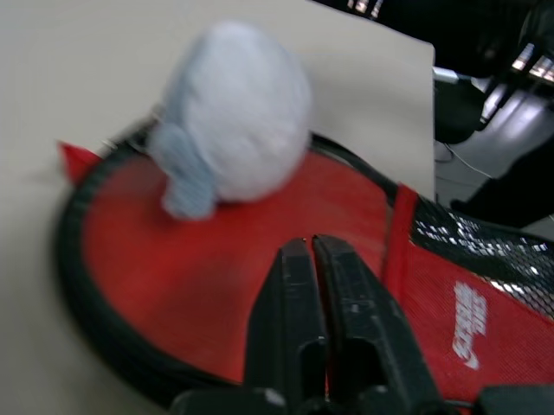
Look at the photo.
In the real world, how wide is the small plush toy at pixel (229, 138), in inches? 2.6 inches
